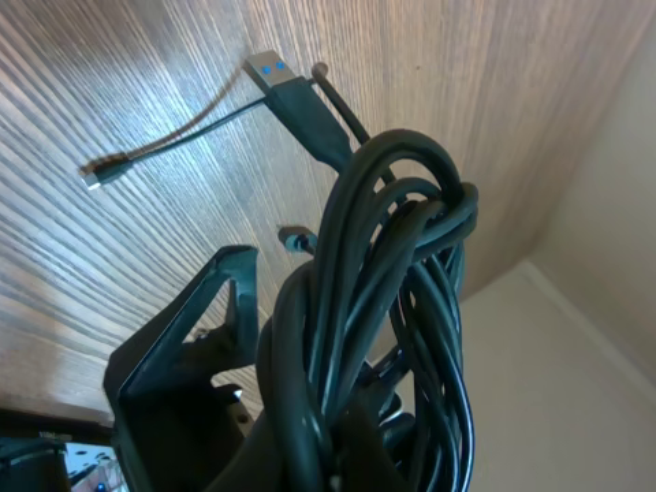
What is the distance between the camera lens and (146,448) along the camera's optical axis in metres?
0.164

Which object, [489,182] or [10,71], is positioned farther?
[489,182]

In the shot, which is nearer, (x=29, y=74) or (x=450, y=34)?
(x=29, y=74)

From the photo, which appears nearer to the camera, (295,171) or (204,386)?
(204,386)

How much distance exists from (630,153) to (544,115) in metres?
0.199

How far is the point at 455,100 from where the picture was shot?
1.282ft

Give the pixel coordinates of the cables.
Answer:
[388, 279]

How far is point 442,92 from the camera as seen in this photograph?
14.63 inches

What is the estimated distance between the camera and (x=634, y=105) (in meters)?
0.562

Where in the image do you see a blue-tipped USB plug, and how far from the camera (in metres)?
[284,82], 0.269 metres

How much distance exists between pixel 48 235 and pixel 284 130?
16.6 cm

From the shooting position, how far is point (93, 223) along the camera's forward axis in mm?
279

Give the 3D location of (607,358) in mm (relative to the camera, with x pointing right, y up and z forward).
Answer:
(547, -221, 873)

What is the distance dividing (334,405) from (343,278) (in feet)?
0.075

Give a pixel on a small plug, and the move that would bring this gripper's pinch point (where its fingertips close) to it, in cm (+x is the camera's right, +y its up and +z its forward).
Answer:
[99,174], offset (-13.1, 7.6, 16.0)

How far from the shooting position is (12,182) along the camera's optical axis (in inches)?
9.07

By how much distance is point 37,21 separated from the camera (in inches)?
7.27

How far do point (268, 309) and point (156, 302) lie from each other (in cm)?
14.5

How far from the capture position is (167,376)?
184mm

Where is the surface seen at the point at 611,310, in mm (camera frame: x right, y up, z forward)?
(525, -120, 826)
